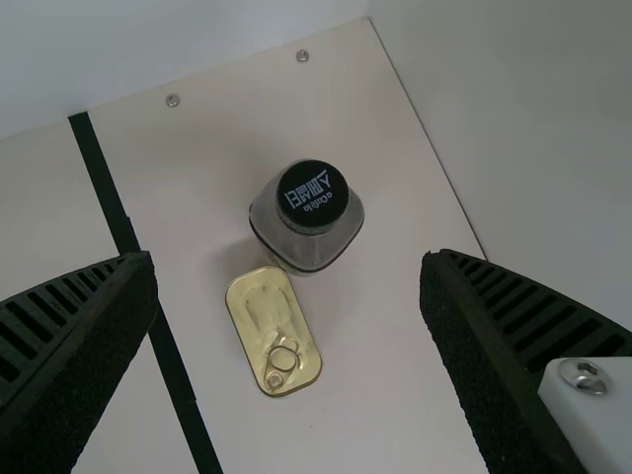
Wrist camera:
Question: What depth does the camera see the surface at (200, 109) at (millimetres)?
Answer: Maybe 383 millimetres.

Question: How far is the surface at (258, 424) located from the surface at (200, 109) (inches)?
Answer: My estimate is 11.8 inches.

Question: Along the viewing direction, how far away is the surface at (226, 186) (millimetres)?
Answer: 372 millimetres.

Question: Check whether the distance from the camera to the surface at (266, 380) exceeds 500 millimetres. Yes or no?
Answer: no

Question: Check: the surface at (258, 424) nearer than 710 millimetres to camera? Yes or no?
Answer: yes

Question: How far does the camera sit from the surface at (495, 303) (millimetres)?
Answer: The depth is 88 millimetres.

